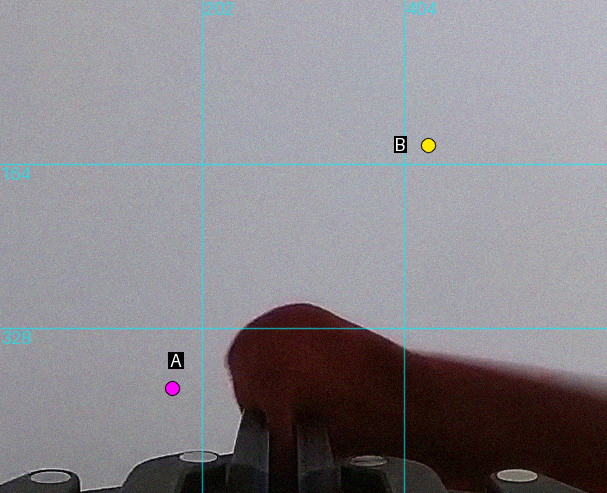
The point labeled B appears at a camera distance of 41 cm.
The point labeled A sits 41 cm from the camera.
